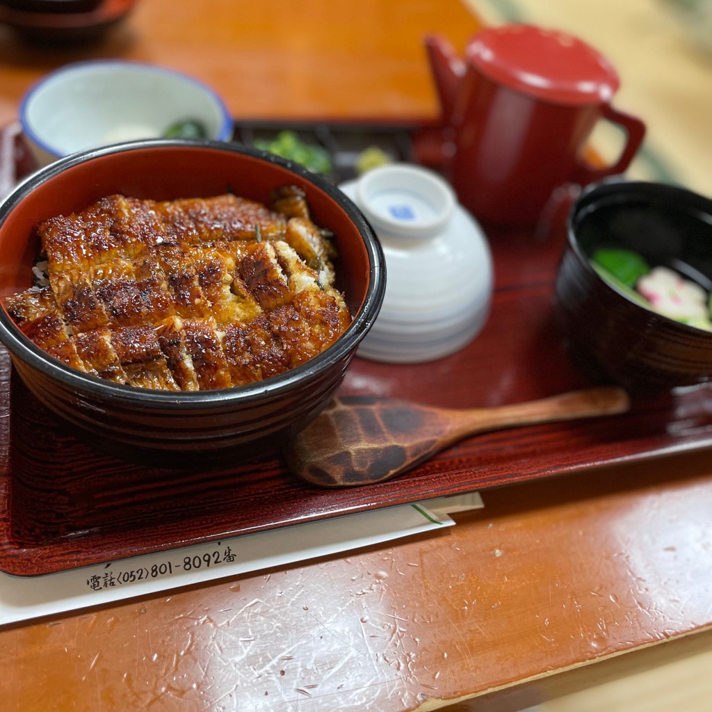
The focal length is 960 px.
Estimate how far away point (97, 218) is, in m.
0.437
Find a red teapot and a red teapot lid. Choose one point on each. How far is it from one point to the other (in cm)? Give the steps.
Red teapot: pixel (524, 119), depth: about 55.9 cm
Red teapot lid: pixel (543, 63), depth: about 56.0 cm
Difference across the image: about 3.4 cm
Depth difference = 56.0 - 55.9 = 0.1 cm
Total distance = sqrt(difference across the image^2 + depth difference^2) = sqrt(3.4^2 + 0.1^2) = 3.4 cm
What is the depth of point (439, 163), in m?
0.642
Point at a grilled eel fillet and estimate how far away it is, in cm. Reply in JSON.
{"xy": [185, 290], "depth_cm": 42.2}
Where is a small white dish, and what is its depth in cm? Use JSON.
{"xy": [114, 107], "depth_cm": 59.4}
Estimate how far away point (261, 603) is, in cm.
41.2
